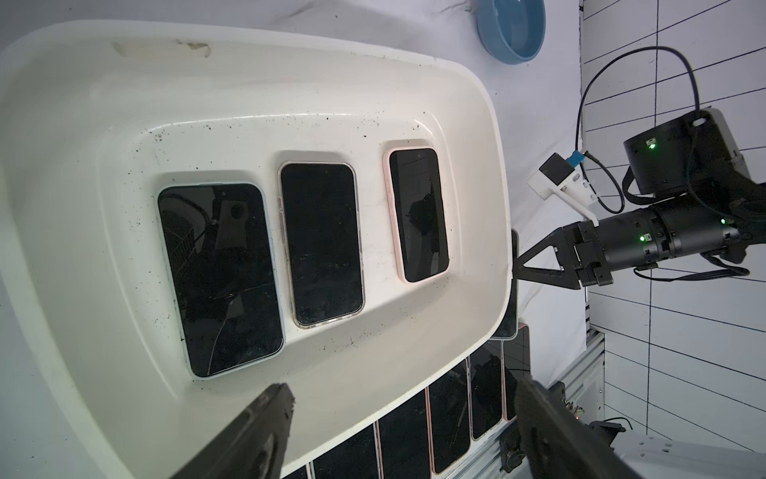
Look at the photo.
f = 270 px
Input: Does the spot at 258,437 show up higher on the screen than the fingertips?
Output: no
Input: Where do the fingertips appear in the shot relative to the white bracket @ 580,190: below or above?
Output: below
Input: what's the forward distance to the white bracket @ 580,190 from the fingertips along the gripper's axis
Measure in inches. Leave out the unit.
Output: 8.7
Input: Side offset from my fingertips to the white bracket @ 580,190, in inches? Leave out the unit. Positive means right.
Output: 8.0
